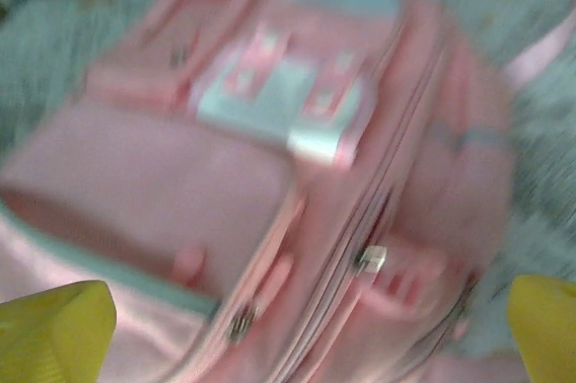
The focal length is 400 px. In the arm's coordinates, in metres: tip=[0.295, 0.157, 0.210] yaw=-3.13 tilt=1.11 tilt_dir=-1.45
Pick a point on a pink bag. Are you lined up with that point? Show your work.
Pink bag: at (277, 169)
Spot straight below the gripper: (366, 374)
Offset right in the image ≈ -0.035 m
Offset up in the image ≈ 0.097 m
Image right, in the arm's axes = (cos(yaw), sin(yaw)) = (cos(-3.13), sin(-3.13)) = (-1.000, -0.012)
Image up, in the arm's axes = (-sin(yaw), cos(yaw)) = (0.012, -1.000)
Move = offset right × image right + offset up × image up = -0.035 × (-1.000, -0.012) + 0.097 × (0.012, -1.000) = (0.036, -0.097) m
New position = tip + move = (0.295, 0.157) + (0.036, -0.097) = (0.331, 0.060) m
Distance to move = √(0.036² + (-0.097)²) = 0.103 m
Lined up (within 0.02 m)? 0.103 ≥ 0.02, so no
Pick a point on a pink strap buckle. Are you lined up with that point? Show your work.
Pink strap buckle: at (266, 50)
Spot straight below the gripper: (366, 374)
Offset right in the image ≈ -0.044 m
Offset up in the image ≈ 0.197 m
Image right, in the arm's axes = (cos(yaw), sin(yaw)) = (cos(-3.13), sin(-3.13)) = (-1.000, -0.012)
Image up, in the arm's axes = (-sin(yaw), cos(yaw)) = (0.012, -1.000)
Move = offset right × image right + offset up × image up = -0.044 × (-1.000, -0.012) + 0.197 × (0.012, -1.000) = (0.046, -0.196) m
New position = tip + move = (0.295, 0.157) + (0.046, -0.196) = (0.341, -0.039) m
Distance to move = √(0.046² + (-0.196)²) = 0.201 m
Lined up (within 0.02 m)? 0.201 ≥ 0.02, so no
